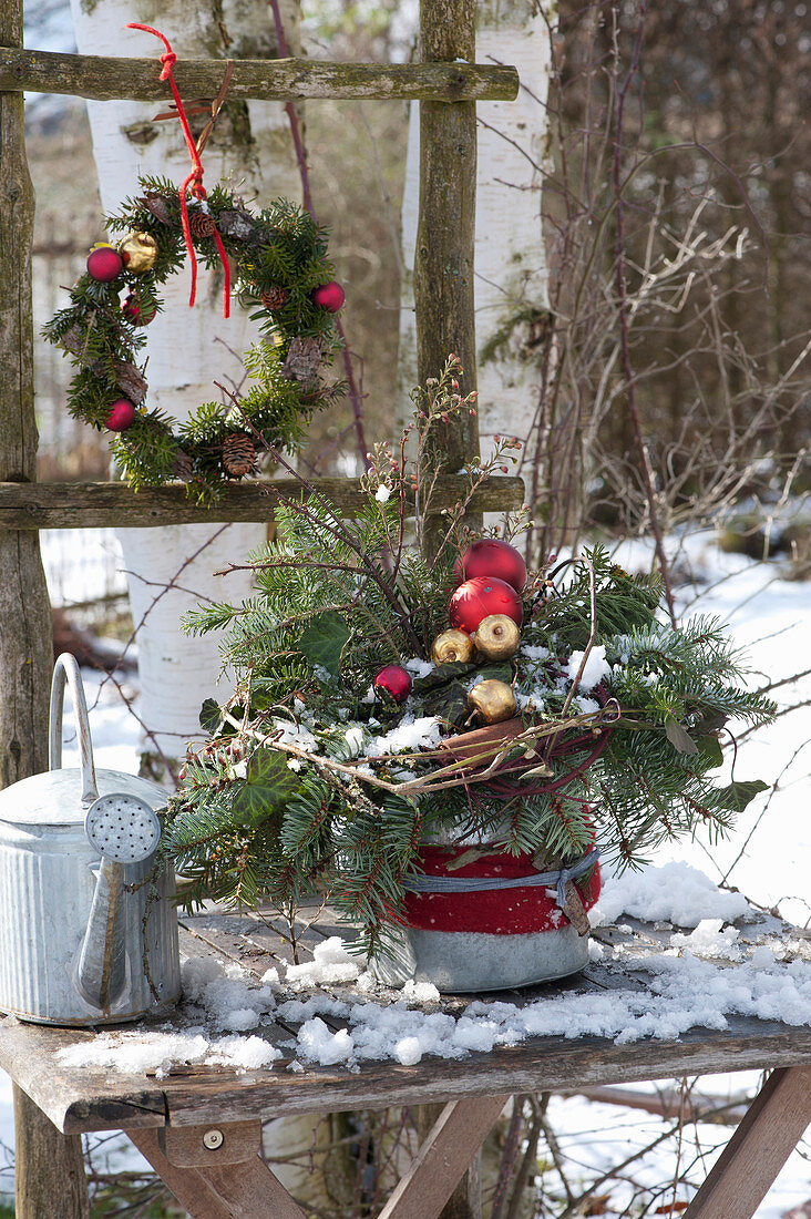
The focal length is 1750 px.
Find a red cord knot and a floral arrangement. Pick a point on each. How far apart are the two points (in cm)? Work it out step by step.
Red cord knot: at (193, 178), depth ≈ 172.7 cm
Floral arrangement: at (442, 704), depth ≈ 144.4 cm
Gap across the image ≈ 55.7 cm
Depth gap = 172.7 − 144.4 = 28.3 cm
Total distance = √(gap across the image² + depth gap²) = √(55.7² + 28.3²) = 62.5 cm
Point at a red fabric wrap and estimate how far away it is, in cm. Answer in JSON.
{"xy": [493, 900], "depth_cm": 146.0}
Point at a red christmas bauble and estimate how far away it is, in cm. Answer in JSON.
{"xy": [483, 602], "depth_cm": 146.0}
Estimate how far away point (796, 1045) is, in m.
1.403
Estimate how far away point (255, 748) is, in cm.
143.3
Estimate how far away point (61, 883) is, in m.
1.423
